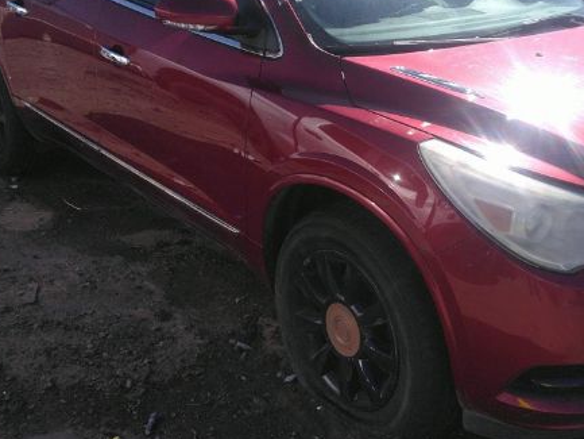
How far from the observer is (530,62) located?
2.92 metres

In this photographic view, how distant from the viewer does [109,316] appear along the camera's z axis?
3.79 m

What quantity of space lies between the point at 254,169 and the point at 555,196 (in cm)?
118

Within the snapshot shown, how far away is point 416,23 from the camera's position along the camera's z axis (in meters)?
3.17

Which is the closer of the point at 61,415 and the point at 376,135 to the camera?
the point at 376,135

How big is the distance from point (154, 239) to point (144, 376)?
128 cm

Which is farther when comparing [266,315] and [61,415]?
[266,315]

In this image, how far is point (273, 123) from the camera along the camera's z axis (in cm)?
297

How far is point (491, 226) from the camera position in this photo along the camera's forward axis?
2.34 metres

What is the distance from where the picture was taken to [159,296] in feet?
13.0

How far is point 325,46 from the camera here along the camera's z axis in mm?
2931

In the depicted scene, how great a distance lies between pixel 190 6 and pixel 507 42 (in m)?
1.18

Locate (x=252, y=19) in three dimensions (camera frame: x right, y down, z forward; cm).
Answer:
(-14, -73, 307)

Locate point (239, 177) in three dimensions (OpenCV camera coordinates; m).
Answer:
(-0.19, -0.16, 3.20)

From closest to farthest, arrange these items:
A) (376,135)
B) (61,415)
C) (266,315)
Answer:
(376,135) < (61,415) < (266,315)

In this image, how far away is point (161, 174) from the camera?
3.70 metres

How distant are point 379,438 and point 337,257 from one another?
0.63 metres

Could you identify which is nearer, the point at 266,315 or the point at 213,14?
the point at 213,14

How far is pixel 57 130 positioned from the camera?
447 cm

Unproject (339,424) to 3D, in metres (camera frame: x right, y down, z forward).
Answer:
(0.17, 0.73, 3.05)

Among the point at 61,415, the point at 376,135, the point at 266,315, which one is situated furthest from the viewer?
the point at 266,315

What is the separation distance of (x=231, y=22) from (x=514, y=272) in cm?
138

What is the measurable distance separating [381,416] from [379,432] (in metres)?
0.07
